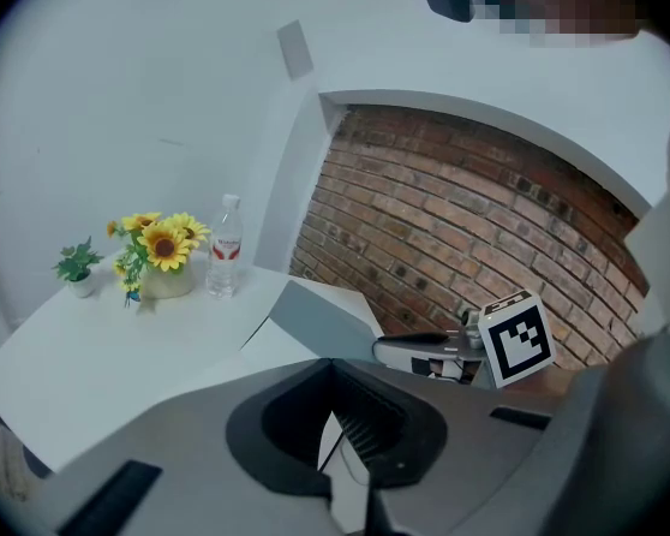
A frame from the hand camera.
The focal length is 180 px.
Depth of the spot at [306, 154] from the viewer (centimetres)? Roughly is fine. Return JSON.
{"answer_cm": 68}
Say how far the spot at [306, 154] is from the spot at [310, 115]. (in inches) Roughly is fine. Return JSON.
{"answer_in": 6}
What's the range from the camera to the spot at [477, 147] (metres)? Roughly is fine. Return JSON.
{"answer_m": 0.41}
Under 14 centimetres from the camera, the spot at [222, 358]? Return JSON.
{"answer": false}
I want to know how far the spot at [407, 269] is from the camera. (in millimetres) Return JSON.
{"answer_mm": 579}
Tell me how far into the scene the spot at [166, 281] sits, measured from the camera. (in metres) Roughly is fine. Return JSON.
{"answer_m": 0.28}
